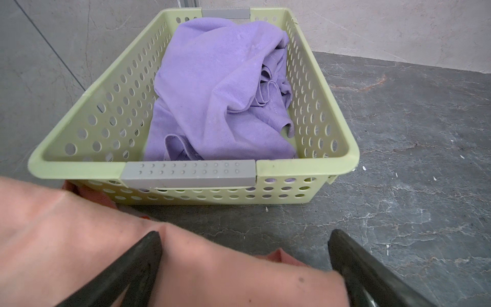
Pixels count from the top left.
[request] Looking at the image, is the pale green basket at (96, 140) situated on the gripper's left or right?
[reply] Left
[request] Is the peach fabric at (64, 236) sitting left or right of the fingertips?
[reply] Left
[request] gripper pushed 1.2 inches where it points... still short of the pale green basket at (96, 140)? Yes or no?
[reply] Yes
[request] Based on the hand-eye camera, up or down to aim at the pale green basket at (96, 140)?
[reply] Up
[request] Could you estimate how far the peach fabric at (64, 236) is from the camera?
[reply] ~3.6 inches
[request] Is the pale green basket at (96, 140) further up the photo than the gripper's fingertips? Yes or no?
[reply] Yes
